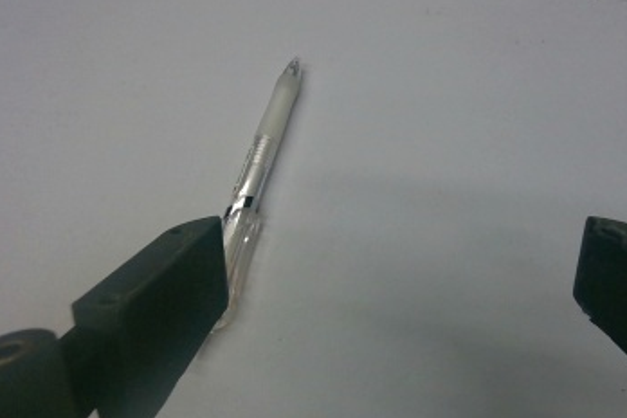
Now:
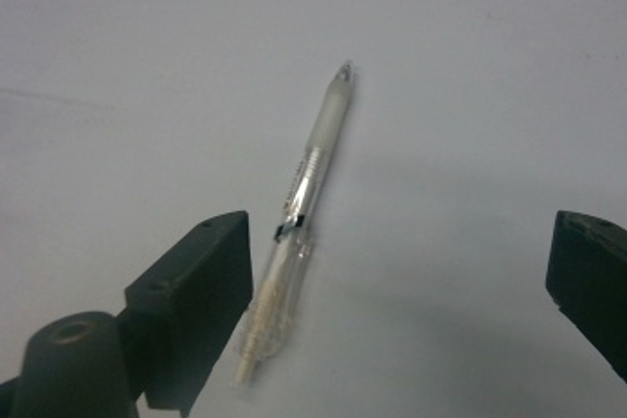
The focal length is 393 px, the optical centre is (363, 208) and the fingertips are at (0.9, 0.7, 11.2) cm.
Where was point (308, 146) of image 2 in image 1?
[257, 135]
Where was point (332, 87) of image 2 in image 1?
[280, 81]
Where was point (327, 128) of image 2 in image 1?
[276, 118]
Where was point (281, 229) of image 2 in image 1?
[230, 210]
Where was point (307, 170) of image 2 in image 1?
[255, 156]
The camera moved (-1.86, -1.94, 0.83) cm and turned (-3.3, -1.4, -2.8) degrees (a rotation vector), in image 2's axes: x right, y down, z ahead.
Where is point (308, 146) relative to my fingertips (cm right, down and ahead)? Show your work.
In image 1: (257, 135)
Lens distortion: small
Corrected for the turn = (257, 135) rotated by (3.3, 1.4, 2.8) degrees = (270, 107)
Disparity in y = 107 - 146 = -39 px
Pixels from centre = 107 - 208 = -101 px
Depth = (focal length · move down - pixels from centre · move ahead) / disparity = (393 · (-1.94) - (-101) · 0.83) / (-39) = (-762.42 - (-83.83)) / (-39) = -678.59 / (-39) = 17.4 cm
Right of the camera = (x - centre x) · depth / focal length = (308 - 363) · 17.4 / 393 = -2.4 cm
Down from the camera = (y - centre y) · depth / focal length = (146 - 208) · 17.4 / 393 = -2.7 cm
Offset = (right, down, depth) - fingertips = (-2.4, -2.7, 17.4) - (0.9, 0.7, 11.2) = (-3.3, -3.4, 6.2) cm
Between the fingers? no
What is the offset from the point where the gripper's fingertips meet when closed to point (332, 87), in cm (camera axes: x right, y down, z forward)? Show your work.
In image 1: (280, 81)
Lens distortion: small
Corrected for the turn = (280, 81) rotated by (3.3, 1.4, 2.8) degrees = (295, 52)
Disparity in x = 295 - 332 = -37 px
Pixels from centre = 295 - 363 = -68 px
Depth = (focal length · move right - pixels from centre · move ahead) / disparity = (393 · (-1.86) - (-68) · 0.83) / (-37) = (-730.98 - (-56.44)) / (-37) = -674.54 / (-37) = 18.2 cm
Right of the camera = (x - centre x) · depth / focal length = (332 - 363) · 18.2 / 393 = -1.4 cm
Down from the camera = (y - centre y) · depth / focal length = (87 - 208) · 18.2 / 393 = -5.6 cm
Offset = (right, down, depth) - fingertips = (-1.4, -5.6, 18.2) - (0.9, 0.7, 11.2) = (-2.3, -6.3, 7.0) cm
Between the fingers? no
